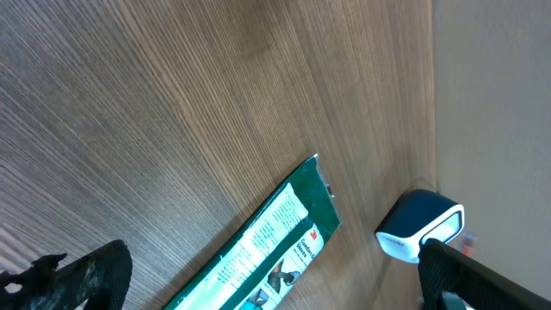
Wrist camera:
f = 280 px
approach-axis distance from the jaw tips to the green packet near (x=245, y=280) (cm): 12.8
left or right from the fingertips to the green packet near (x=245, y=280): left
